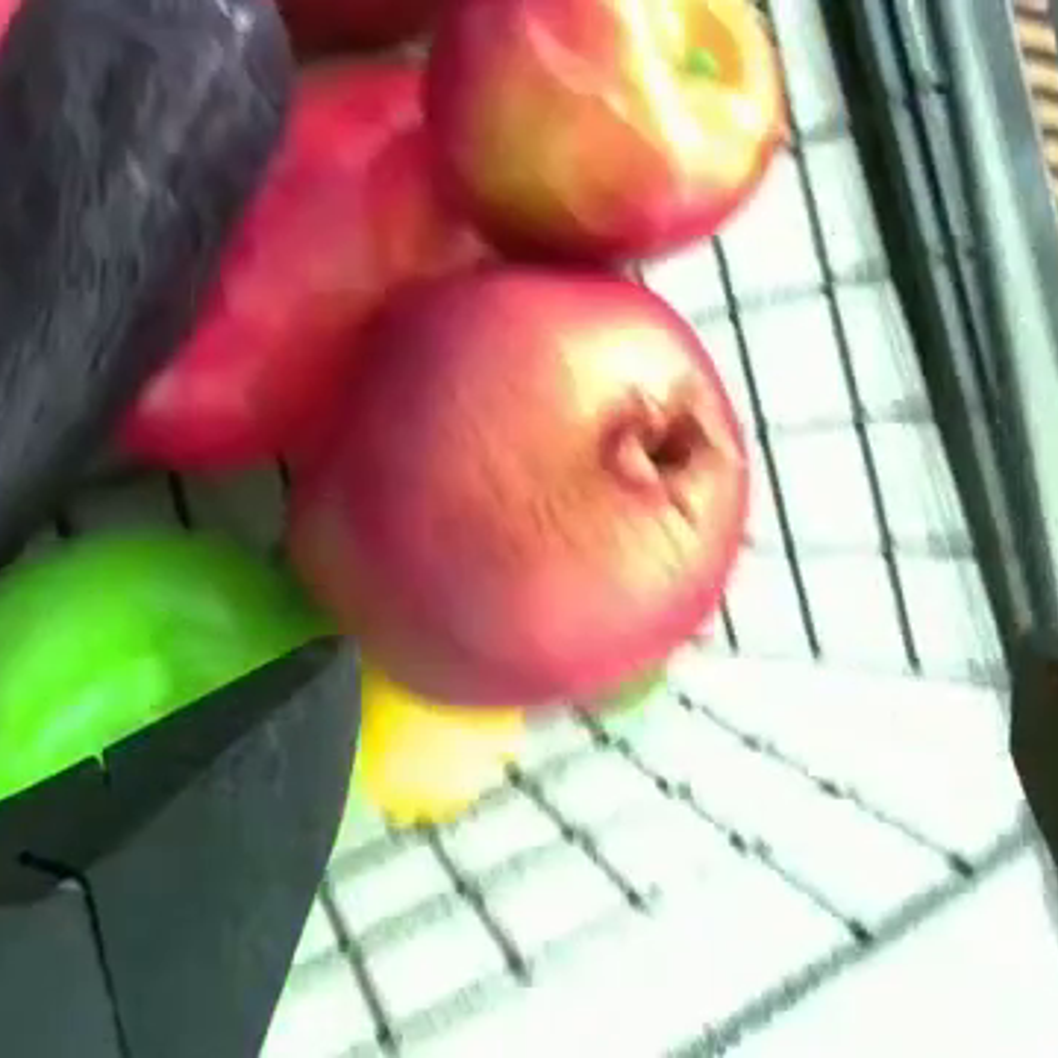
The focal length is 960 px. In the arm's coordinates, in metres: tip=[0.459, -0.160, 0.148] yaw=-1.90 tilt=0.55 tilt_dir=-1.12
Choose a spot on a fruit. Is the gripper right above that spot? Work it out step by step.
Fruit: at (603, 101)
Spot straight below the gripper: (567, 650)
Offset right in the image ≈ 0.005 m
Offset up in the image ≈ 0.088 m
Image right, in the arm's axes = (cos(yaw), sin(yaw)) = (cos(-1.90), sin(-1.90)) = (-0.323, -0.946)
Image up, in the arm's axes = (-sin(yaw), cos(yaw)) = (0.946, -0.323)
Move = offset right × image right + offset up × image up = 0.005 × (-0.323, -0.946) + 0.088 × (0.946, -0.323) = (0.082, -0.033) m
Goal = tip + move = (0.459, -0.160) + (0.082, -0.033) = (0.541, -0.193) m
Distance to move = √(0.082² + (-0.033)²) = 0.088 m
Lined up (within 0.02 m)? 0.088 ≥ 0.02, so no
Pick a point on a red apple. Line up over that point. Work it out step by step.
Red apple: at (518, 530)
Spot straight below the gripper: (567, 650)
Offset right in the image ≈ -0.010 m
Offset up in the image ≈ 0.019 m
Image right, in the arm's axes = (cos(yaw), sin(yaw)) = (cos(-1.90), sin(-1.90)) = (-0.323, -0.946)
Image up, in the arm's axes = (-sin(yaw), cos(yaw)) = (0.946, -0.323)
Move = offset right × image right + offset up × image up = -0.010 × (-0.323, -0.946) + 0.019 × (0.946, -0.323) = (0.021, 0.003) m
Goal = tip + move = (0.459, -0.160) + (0.021, 0.003) = (0.480, -0.157) m
Distance to move = √(0.021² + 0.003²) = 0.021 m
Lined up already (within 0.02 m)? 0.021 ≥ 0.02, so no
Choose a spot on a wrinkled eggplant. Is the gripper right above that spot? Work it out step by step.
Wrinkled eggplant: at (121, 133)
Spot straight below the gripper: (567, 650)
Offset right in the image ≈ -0.064 m
Offset up in the image ≈ 0.074 m
Image right, in the arm's axes = (cos(yaw), sin(yaw)) = (cos(-1.90), sin(-1.90)) = (-0.323, -0.946)
Image up, in the arm's axes = (-sin(yaw), cos(yaw)) = (0.946, -0.323)
Move = offset right × image right + offset up × image up = -0.064 × (-0.323, -0.946) + 0.074 × (0.946, -0.323) = (0.091, 0.037) m
Goal = tip + move = (0.459, -0.160) + (0.091, 0.037) = (0.550, -0.123) m
Distance to move = √(0.091² + 0.037²) = 0.098 m
Lined up (within 0.02 m)? 0.098 ≥ 0.02, so no
